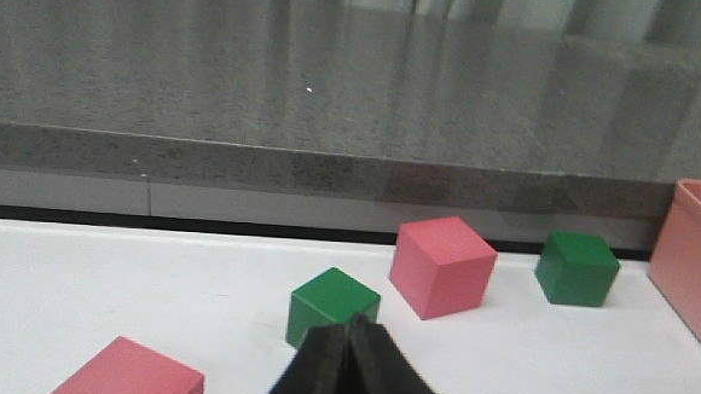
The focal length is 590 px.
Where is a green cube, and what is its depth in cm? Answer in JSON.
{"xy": [332, 296], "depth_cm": 42.2}
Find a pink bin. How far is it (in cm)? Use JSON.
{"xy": [689, 271], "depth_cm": 52.0}
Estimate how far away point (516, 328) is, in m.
0.495
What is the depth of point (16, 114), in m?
0.485
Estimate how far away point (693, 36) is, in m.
1.165
